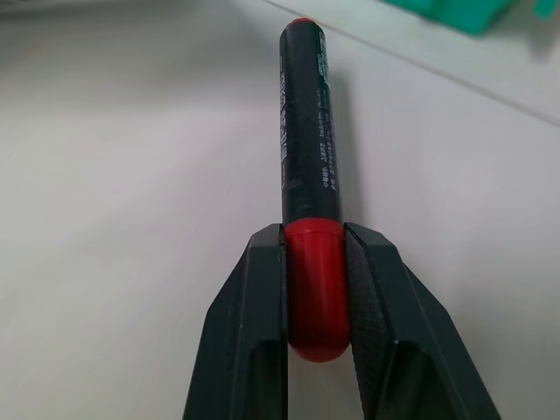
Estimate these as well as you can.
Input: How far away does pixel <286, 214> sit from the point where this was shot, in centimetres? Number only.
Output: 9.6
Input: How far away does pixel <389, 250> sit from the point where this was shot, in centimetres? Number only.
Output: 7.4
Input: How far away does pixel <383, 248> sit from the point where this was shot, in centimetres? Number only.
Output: 7.4
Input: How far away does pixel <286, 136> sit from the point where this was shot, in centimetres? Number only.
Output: 11.0
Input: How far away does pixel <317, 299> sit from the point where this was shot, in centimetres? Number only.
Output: 7.8
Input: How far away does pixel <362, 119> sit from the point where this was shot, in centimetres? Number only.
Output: 14.5
